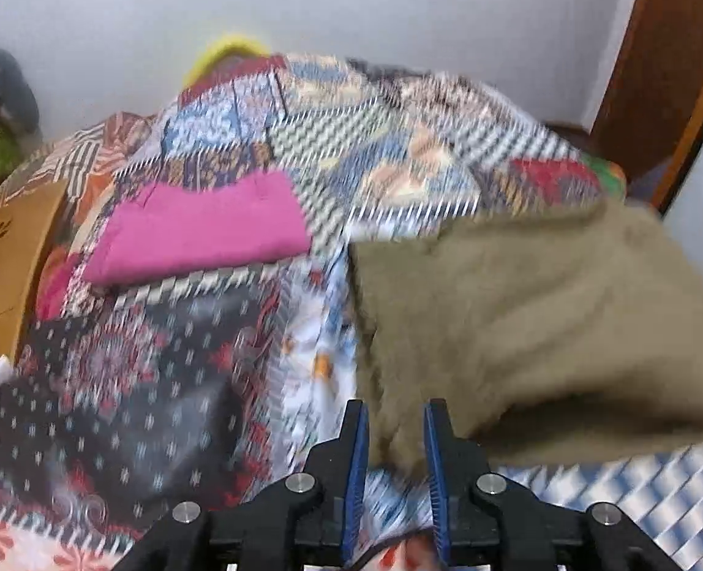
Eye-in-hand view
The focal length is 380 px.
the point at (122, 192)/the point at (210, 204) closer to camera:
the point at (210, 204)
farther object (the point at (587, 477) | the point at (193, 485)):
the point at (193, 485)
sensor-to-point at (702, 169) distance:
0.881 meters
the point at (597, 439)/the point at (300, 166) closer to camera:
the point at (597, 439)
